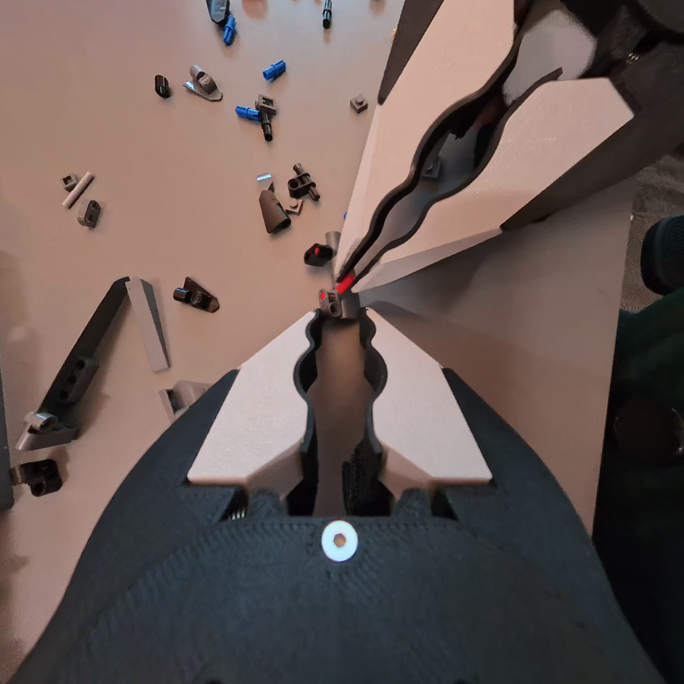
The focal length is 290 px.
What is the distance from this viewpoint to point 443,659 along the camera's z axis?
0.124ft

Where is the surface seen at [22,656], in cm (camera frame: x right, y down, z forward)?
(-14.2, 14.0, 12.8)

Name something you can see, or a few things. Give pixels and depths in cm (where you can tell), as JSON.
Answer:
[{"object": "small dark grey connector", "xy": [335, 304], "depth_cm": 14.3}, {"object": "table", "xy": [462, 369]}]

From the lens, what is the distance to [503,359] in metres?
0.152

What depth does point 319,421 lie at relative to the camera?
147 mm

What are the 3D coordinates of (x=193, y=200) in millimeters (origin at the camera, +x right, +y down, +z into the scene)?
(-86, -82, 166)

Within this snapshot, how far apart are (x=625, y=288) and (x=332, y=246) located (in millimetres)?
1227

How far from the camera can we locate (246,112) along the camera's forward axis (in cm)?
16.9

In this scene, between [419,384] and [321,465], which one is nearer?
[419,384]

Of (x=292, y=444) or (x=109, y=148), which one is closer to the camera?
(x=292, y=444)

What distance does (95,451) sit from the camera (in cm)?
14.3

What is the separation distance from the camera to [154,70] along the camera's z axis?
180 millimetres

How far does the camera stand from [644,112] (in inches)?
3.12

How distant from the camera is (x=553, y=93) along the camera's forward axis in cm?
8.3

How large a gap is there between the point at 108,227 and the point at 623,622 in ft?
0.783

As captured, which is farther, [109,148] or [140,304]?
[109,148]

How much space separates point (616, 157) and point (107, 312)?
0.704 feet

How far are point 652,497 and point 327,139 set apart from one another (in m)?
0.246
